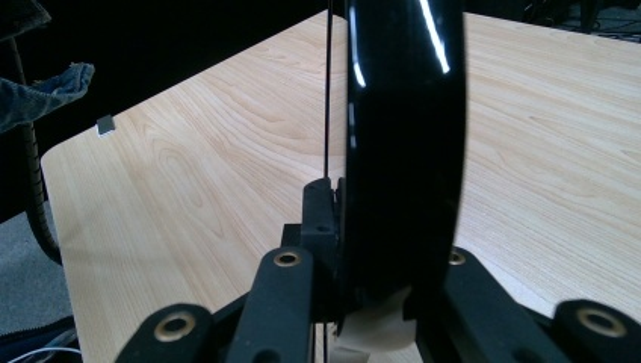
Along the camera's viewing axis, the glossy black bag @ (404,136) is 2 in out.
Of point (310,59) and point (622,254), the camera is closer to point (622,254).
Point (294,65) sits 19 in from the camera.
Of point (245,115) and point (475,164), the lower depth value goes to point (475,164).
